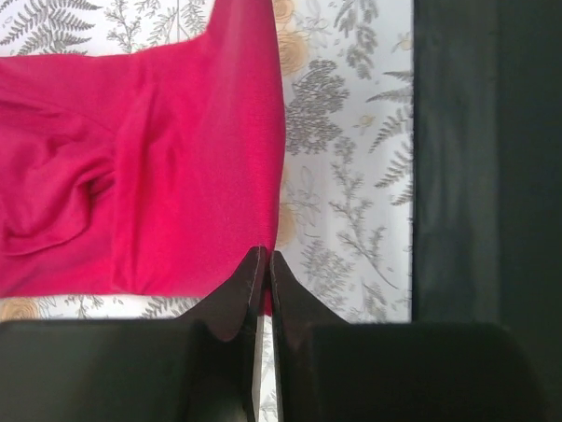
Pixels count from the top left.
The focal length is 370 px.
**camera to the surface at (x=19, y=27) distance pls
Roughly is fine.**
In this image, the depth of the surface at (x=19, y=27) is roughly 33 centimetres.

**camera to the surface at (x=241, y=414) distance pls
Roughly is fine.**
In this image, the depth of the surface at (x=241, y=414) is roughly 7 centimetres.

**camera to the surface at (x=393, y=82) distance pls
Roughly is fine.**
In this image, the depth of the surface at (x=393, y=82) is roughly 31 centimetres.

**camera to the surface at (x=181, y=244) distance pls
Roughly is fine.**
In this image, the depth of the surface at (x=181, y=244) is roughly 28 centimetres.

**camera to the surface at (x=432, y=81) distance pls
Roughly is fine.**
In this image, the depth of the surface at (x=432, y=81) is roughly 31 centimetres.

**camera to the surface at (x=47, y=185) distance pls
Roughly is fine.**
In this image, the depth of the surface at (x=47, y=185) is roughly 29 centimetres.

